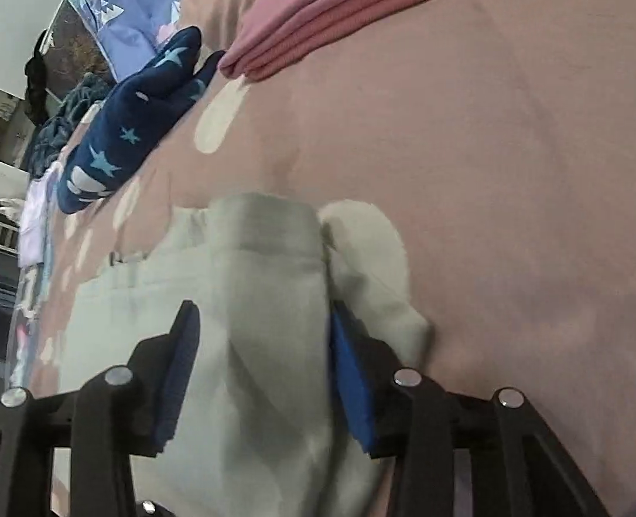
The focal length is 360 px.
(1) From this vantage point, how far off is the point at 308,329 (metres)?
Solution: 0.112 metres.
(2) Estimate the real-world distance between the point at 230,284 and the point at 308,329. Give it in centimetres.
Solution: 3.2 centimetres.
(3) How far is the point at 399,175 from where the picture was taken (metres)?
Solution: 0.122 metres.
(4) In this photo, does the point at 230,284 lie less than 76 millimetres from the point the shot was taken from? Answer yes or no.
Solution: No.
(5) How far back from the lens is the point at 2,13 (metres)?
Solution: 0.811 metres.
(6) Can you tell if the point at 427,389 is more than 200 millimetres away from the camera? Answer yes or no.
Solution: No.
